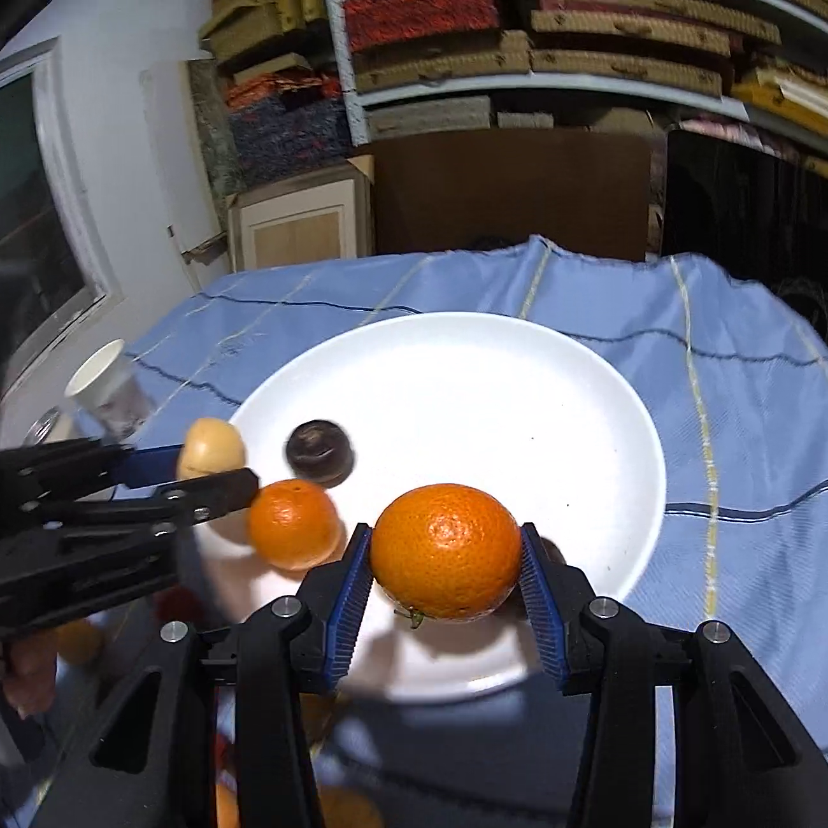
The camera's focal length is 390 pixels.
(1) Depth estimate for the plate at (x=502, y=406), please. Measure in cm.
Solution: About 25.3 cm
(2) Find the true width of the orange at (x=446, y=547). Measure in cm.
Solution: About 4.1 cm
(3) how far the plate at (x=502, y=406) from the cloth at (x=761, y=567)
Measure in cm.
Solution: About 18.8 cm
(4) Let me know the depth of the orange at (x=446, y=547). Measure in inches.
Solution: About 3.8 in
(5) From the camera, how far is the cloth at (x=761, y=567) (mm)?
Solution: About 146 mm
